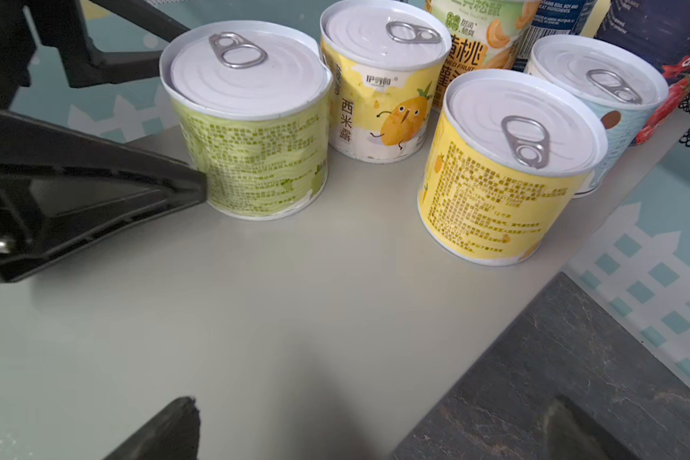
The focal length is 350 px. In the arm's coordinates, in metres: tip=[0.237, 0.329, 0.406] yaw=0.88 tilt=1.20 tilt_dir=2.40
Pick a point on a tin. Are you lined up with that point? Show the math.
Tin: pixel (518, 143)
Going straight down, the gripper lands at: (350, 458)
Gap right in the picture ≈ 0.064 m
Gap up in the picture ≈ 0.101 m
Picture right, in the arm's axes = (cos(yaw), sin(yaw)) = (cos(0.88), sin(0.88)) = (0.637, 0.771)
Picture up, in the arm's axes = (-sin(yaw), cos(yaw)) = (-0.771, 0.637)
Move = gap right · picture right + gap up · picture up = 0.064 · (0.637, 0.771) + 0.101 · (-0.771, 0.637) = (-0.037, 0.114) m
Target = tip + move = (0.237, 0.329) + (-0.037, 0.114) = (0.200, 0.443) m
Distance to move = √((-0.037)² + 0.114²) = 0.120 m
Lined up (within 0.02 m)? 0.120 ≥ 0.02, so no
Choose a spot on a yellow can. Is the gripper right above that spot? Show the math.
Yellow can: pixel (385, 43)
Going straight down, the gripper lands at: (350, 458)
Gap right in the picture ≈ 0.007 m
Gap up in the picture ≈ 0.172 m
Picture right, in the arm's axes = (cos(yaw), sin(yaw)) = (cos(0.88), sin(0.88)) = (0.637, 0.771)
Picture up, in the arm's axes = (-sin(yaw), cos(yaw)) = (-0.771, 0.637)
Move = gap right · picture right + gap up · picture up = 0.007 · (0.637, 0.771) + 0.172 · (-0.771, 0.637) = (-0.128, 0.115) m
Target = tip + move = (0.237, 0.329) + (-0.128, 0.115) = (0.109, 0.444) m
Distance to move = √((-0.128)² + 0.115²) = 0.172 m
Lined up (within 0.02 m)? 0.172 ≥ 0.02, so no
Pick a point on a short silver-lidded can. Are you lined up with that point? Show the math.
Short silver-lidded can: pixel (613, 81)
Going straight down, the gripper lands at: (350, 458)
Gap right in the picture ≈ 0.137 m
Gap up in the picture ≈ 0.161 m
Picture right, in the arm's axes = (cos(yaw), sin(yaw)) = (cos(0.88), sin(0.88)) = (0.637, 0.771)
Picture up, in the arm's axes = (-sin(yaw), cos(yaw)) = (-0.771, 0.637)
Move = gap right · picture right + gap up · picture up = 0.137 · (0.637, 0.771) + 0.161 · (-0.771, 0.637) = (-0.037, 0.208) m
Target = tip + move = (0.237, 0.329) + (-0.037, 0.208) = (0.200, 0.537) m
Distance to move = √((-0.037)² + 0.208²) = 0.211 m
Lined up (within 0.02 m)? 0.211 ≥ 0.02, so no
